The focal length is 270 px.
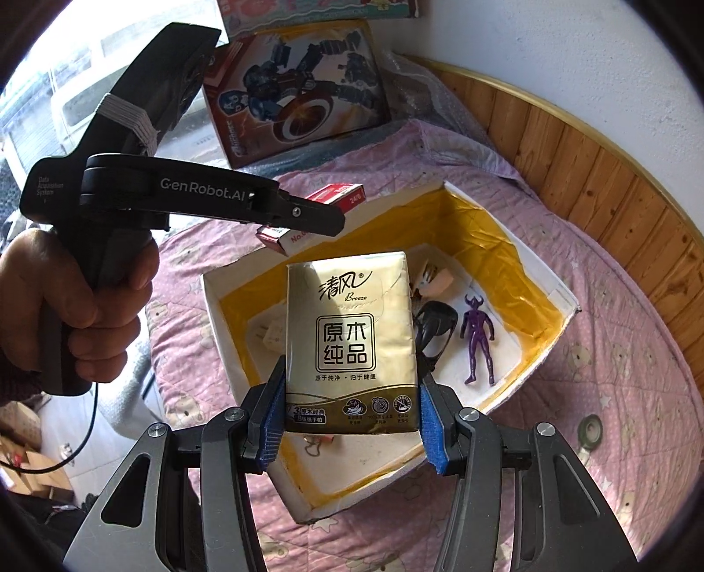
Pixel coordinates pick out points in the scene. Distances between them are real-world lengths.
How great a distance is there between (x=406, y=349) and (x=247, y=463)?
0.069 m

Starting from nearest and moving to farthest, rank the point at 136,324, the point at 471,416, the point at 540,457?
the point at 540,457 → the point at 471,416 → the point at 136,324

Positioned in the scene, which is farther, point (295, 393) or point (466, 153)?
point (466, 153)

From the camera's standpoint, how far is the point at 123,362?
0.390 feet

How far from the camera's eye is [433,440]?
0.077 metres

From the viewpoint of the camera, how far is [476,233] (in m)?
0.300

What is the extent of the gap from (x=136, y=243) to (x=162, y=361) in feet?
0.881

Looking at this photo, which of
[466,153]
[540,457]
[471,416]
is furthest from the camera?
[466,153]

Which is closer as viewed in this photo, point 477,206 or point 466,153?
point 477,206

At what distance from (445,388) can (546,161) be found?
62.2 cm

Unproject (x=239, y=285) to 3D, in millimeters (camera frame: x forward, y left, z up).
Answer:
(265, 113, 6)

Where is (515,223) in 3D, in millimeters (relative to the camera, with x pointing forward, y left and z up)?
(438, -321, 131)

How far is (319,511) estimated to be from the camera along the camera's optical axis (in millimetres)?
126

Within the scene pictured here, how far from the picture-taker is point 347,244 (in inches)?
12.32

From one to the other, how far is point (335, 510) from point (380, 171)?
56.7 centimetres

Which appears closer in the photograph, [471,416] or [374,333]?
[471,416]

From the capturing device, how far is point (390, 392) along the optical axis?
0.311ft

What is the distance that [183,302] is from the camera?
353 mm

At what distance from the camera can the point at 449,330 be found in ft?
0.994

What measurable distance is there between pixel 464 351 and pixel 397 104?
25.90 inches

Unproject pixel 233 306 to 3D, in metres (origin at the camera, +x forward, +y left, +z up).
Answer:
(0.277, 0.125, -0.016)

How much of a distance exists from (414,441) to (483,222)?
25.6cm

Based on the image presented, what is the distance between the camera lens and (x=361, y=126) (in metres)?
0.618
